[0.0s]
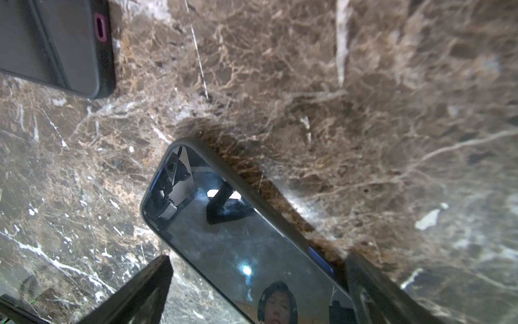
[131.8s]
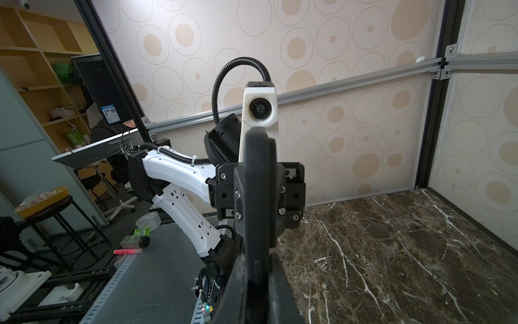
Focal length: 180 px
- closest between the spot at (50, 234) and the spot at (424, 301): The spot at (424, 301).
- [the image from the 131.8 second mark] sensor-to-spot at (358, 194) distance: 79.5 cm.
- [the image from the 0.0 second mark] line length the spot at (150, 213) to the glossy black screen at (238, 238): 6.1 cm.
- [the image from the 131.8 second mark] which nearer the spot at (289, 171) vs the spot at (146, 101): The spot at (289, 171).
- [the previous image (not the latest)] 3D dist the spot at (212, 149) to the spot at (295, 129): 4.8 cm.
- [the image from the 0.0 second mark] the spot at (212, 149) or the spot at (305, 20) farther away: The spot at (212, 149).
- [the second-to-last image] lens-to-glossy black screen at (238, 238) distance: 10.4 cm.
